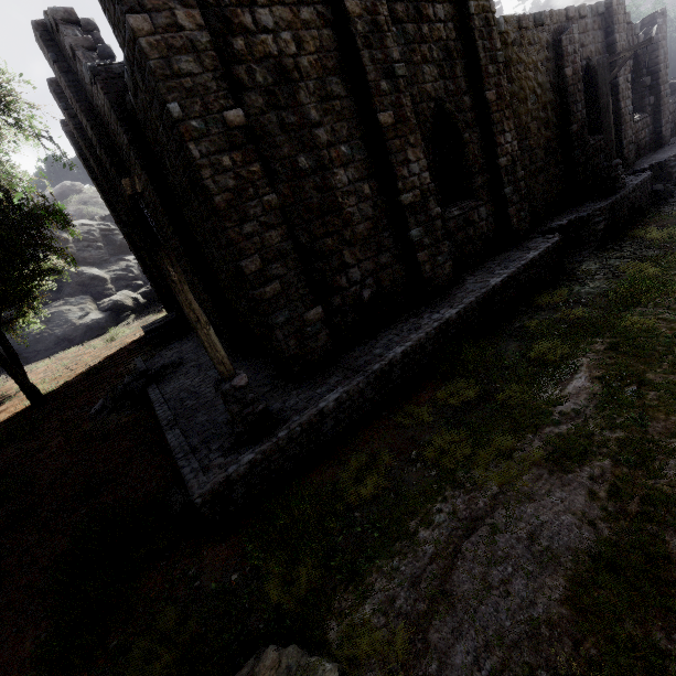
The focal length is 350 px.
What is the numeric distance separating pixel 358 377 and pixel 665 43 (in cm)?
2544

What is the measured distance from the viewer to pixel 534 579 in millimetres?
3679

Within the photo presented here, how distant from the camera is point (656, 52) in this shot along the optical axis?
1783 cm

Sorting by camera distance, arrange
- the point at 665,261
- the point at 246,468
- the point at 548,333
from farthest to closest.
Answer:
1. the point at 665,261
2. the point at 548,333
3. the point at 246,468

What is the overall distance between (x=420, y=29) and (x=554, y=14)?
7618 millimetres

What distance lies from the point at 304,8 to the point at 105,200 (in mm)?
19377

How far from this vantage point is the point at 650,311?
7.60 m

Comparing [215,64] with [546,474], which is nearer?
[546,474]

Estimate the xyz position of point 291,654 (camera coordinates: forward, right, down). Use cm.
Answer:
(371, -48, 333)

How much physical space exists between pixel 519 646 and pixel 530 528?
126 cm

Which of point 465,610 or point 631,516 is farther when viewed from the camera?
point 631,516

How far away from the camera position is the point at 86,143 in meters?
17.2

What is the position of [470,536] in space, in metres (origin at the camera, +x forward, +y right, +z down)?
(4.32, 1.64, 2.45)

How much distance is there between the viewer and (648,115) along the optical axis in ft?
61.1

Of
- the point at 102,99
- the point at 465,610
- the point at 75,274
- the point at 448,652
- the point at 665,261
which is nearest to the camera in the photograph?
the point at 448,652

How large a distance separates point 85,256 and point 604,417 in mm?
38716

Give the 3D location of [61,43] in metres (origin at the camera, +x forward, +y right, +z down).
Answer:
(12.54, -9.64, -10.27)

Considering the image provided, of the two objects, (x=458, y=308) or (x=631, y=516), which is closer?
(x=631, y=516)

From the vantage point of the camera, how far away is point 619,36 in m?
15.2

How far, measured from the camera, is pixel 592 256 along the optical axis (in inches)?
474

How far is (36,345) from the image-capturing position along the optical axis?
87.4 feet

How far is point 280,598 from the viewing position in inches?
177

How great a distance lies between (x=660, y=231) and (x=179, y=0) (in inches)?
580
